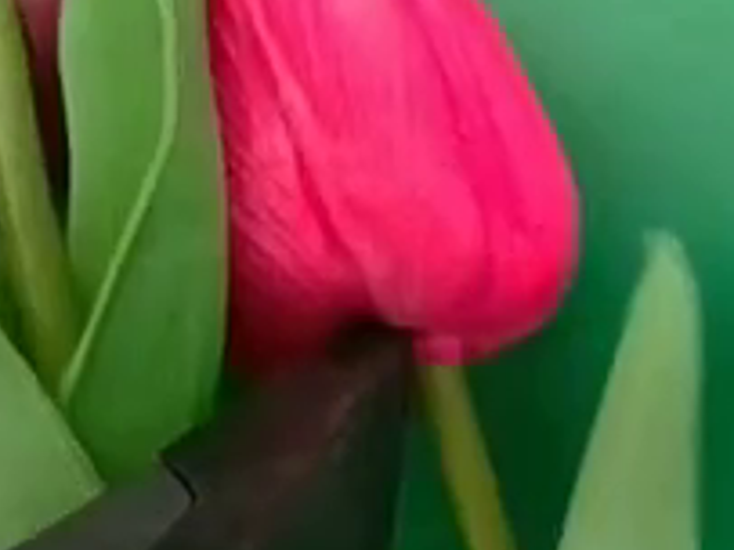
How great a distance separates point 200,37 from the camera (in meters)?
0.099

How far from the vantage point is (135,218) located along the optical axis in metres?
0.097

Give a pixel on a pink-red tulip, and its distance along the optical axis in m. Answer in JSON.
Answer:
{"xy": [388, 135], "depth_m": 0.098}

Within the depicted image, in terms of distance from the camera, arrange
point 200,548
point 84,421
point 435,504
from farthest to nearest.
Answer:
1. point 435,504
2. point 84,421
3. point 200,548

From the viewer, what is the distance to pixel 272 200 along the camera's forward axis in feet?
0.327

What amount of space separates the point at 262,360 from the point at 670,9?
57 mm

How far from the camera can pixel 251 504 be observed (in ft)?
0.230

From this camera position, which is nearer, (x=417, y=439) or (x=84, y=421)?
(x=84, y=421)

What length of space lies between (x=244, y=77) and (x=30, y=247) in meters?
0.023

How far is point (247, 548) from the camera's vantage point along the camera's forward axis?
66 mm

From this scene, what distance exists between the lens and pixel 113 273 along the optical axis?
0.318 ft

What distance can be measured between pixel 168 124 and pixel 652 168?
5.4 cm

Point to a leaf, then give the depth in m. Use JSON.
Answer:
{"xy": [139, 113], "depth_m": 0.098}

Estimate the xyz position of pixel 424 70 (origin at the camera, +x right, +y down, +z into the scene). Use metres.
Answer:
(0.005, -0.017, 0.098)

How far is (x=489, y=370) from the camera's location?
0.412 feet

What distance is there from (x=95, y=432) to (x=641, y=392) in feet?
0.172

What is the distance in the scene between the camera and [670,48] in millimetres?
122

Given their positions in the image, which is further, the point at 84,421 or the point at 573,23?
the point at 573,23

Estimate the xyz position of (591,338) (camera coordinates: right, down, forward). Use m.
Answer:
(0.024, 0.007, 0.124)
